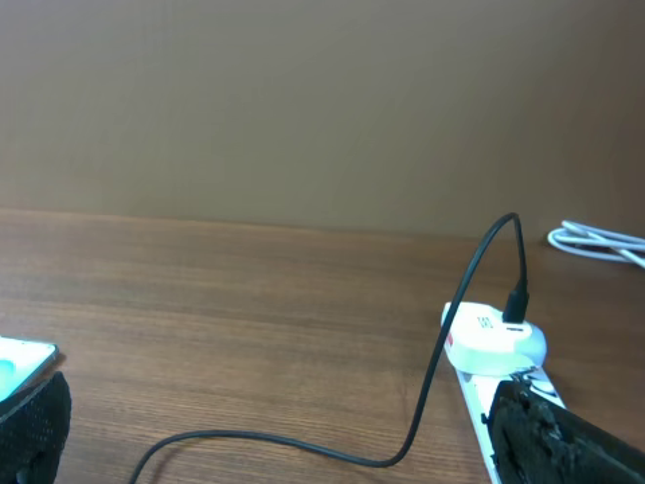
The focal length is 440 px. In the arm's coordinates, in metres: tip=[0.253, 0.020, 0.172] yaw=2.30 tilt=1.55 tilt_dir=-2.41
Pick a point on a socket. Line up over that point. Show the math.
Socket: at (487, 342)
Going straight down, the gripper lands: below the picture
Offset right in the picture ≈ 0.157 m
Offset up in the picture ≈ 0.191 m
Picture right, in the arm's axes = (cos(yaw), sin(yaw)) = (cos(2.30), sin(2.30)) = (-0.666, 0.746)
Picture up, in the arm's axes = (-sin(yaw), cos(yaw)) = (-0.746, -0.666)
Move = offset right × picture right + offset up × picture up = 0.157 × (-0.666, 0.746) + 0.191 × (-0.746, -0.666) = (-0.247, -0.010) m
New position = tip + move = (0.253, 0.020) + (-0.247, -0.010) = (0.006, 0.010) m
Length of the move = √((-0.247)² + (-0.010)²) = 0.247 m
Lined up before the move (within 0.02 m)? 0.247 ≥ 0.02, so no
